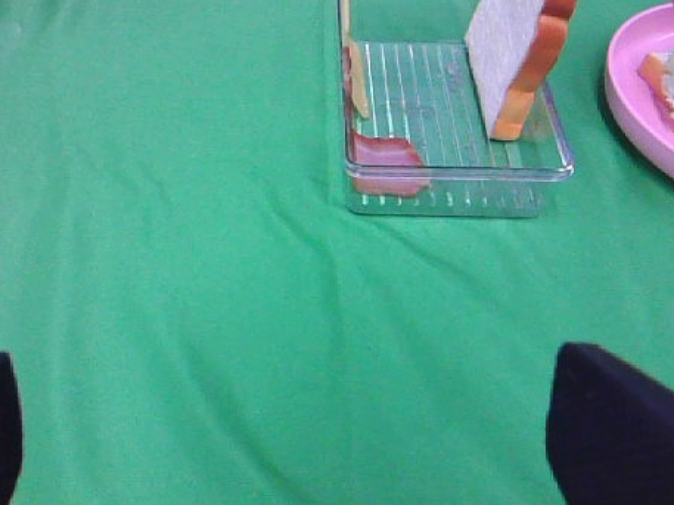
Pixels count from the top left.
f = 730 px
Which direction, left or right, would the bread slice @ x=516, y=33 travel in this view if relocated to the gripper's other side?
Left
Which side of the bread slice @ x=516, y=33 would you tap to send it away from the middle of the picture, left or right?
Left
